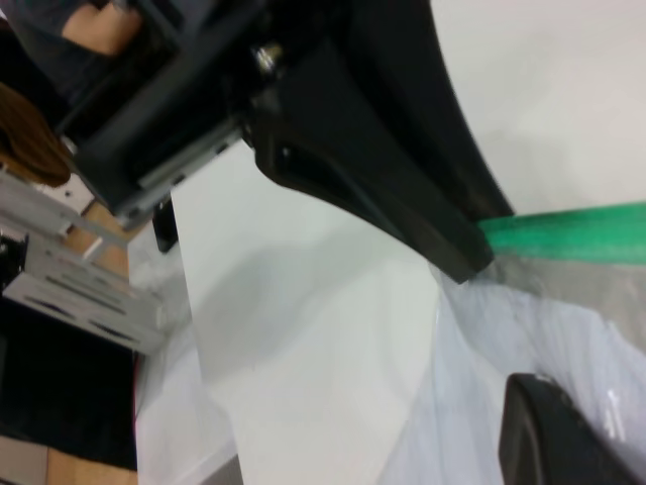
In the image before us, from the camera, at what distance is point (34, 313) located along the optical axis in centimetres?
113.7

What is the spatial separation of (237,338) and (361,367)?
0.517ft

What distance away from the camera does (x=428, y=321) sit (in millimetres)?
379

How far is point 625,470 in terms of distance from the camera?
108mm

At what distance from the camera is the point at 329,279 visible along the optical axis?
1.516ft

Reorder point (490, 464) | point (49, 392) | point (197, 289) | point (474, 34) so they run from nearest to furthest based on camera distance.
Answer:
point (490, 464), point (474, 34), point (197, 289), point (49, 392)

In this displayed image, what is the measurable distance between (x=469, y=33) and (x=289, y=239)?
215mm

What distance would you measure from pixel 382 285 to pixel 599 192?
0.148 meters

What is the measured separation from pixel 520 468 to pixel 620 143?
0.294 m

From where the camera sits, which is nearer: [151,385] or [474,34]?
[474,34]

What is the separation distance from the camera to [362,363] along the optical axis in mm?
403

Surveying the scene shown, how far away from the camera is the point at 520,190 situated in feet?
1.217

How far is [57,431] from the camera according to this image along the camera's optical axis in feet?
3.625

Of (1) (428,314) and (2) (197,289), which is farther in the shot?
(2) (197,289)

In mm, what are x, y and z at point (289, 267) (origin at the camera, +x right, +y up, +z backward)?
(-24, -16, -508)

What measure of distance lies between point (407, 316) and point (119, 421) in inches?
38.01

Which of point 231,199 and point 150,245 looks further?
point 150,245

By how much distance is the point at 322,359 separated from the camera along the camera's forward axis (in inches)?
17.01

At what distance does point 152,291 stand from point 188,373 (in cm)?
29.6

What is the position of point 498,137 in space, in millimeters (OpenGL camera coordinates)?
(117, 71, -400)

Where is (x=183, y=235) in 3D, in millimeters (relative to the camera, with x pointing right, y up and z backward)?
(-146, 13, -667)

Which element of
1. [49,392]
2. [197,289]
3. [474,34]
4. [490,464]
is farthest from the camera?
[49,392]

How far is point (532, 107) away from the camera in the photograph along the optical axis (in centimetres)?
39.0
